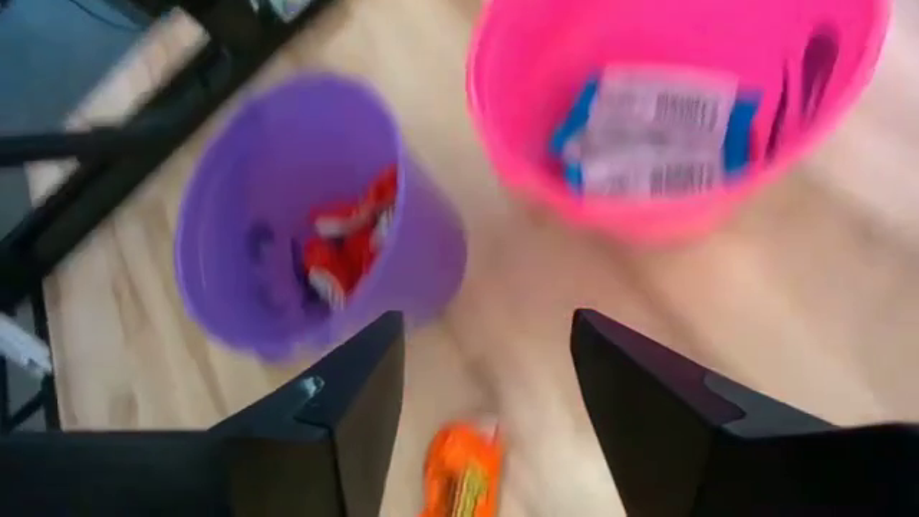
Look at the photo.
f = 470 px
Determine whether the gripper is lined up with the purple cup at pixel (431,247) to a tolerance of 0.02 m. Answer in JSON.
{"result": false}
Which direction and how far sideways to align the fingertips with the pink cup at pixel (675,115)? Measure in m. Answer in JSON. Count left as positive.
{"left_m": -0.11}
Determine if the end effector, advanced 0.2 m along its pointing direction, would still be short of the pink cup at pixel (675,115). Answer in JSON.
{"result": false}
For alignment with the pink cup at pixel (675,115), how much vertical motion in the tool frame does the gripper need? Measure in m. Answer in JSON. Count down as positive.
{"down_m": -0.04}
